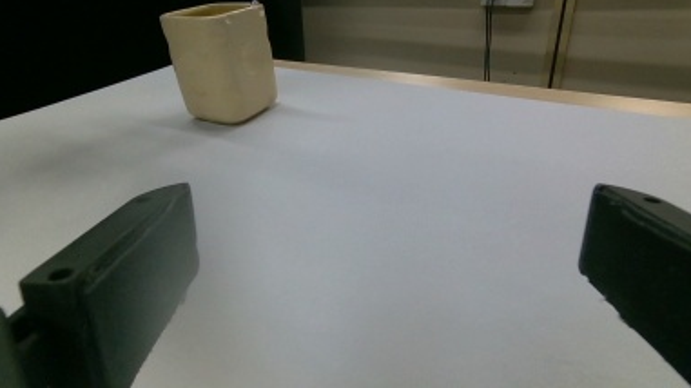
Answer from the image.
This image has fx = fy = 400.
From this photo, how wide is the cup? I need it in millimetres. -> Approximately 96 mm.
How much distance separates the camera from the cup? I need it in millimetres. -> Approximately 358 mm.
